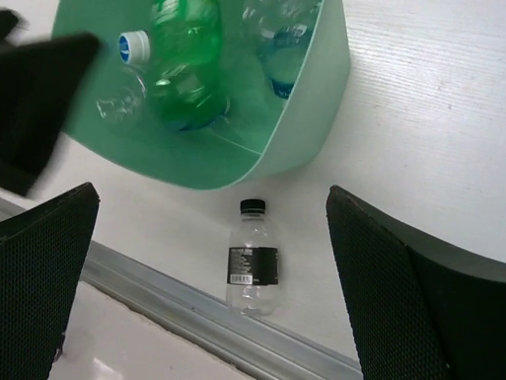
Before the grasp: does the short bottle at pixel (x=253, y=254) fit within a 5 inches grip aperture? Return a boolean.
True
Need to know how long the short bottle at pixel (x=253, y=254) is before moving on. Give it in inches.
5.3 inches.
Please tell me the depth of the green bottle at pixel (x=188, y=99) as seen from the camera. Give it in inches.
12.3 inches.
